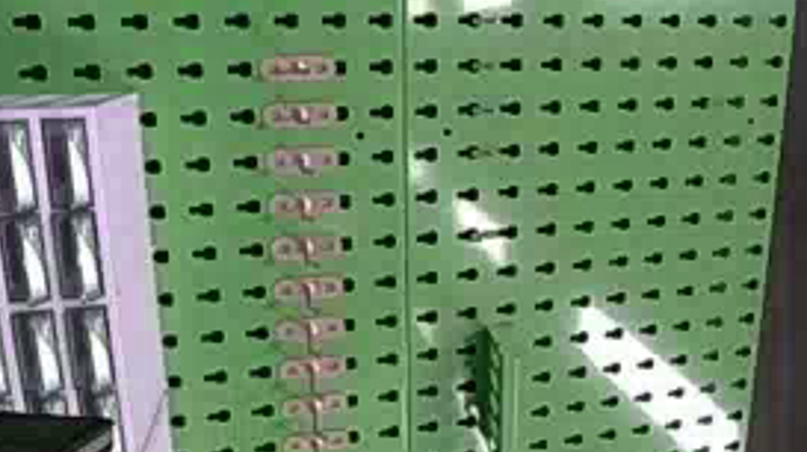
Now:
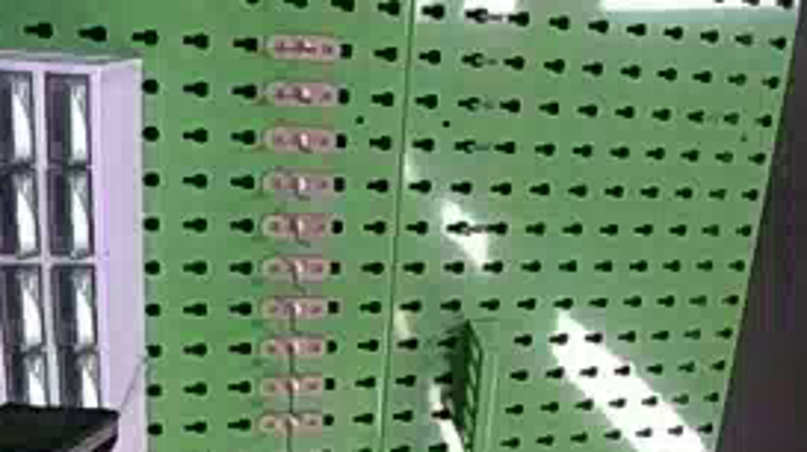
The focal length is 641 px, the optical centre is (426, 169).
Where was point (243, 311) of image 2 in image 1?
[260, 335]
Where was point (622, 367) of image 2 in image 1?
[645, 361]
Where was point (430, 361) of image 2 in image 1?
[451, 370]
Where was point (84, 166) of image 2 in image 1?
[87, 209]
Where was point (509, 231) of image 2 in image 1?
[520, 234]
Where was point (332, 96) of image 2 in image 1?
[330, 114]
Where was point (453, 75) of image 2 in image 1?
[451, 82]
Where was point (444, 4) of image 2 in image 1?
[436, 12]
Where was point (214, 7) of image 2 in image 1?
[205, 36]
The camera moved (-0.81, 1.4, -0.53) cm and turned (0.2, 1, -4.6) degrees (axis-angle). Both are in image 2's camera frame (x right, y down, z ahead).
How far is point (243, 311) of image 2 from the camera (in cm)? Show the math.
In image 1: (260, 335)
Lens distortion: small
With the camera's turn undone = (260, 335) rotated by (-0.2, -1, 4.6) degrees = (235, 324)
Shift in y = 324 - 311 = 13 px
Pixels from centre = 324 - 169 = 155 px
Depth = (focal length * move down - pixels from centre * move ahead) / shift = (641 * 1.4 - 155 * (-0.53)) / 13 = (897.4 - (-82.15)) / 13 = 979.55 / 13 = 75.3 cm
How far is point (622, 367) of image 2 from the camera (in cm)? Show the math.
In image 1: (645, 361)
Lens distortion: small
With the camera's turn undone = (645, 361) rotated by (-0.2, -1, 4.6) degrees = (617, 379)
Shift in y = 379 - 367 = 12 px
Pixels from centre = 379 - 169 = 210 px
Depth = (focal length * move down - pixels from centre * move ahead) / shift = (641 * 1.4 - 210 * (-0.53)) / 12 = (897.4 - (-111.3)) / 12 = 1008.7 / 12 = 84.1 cm
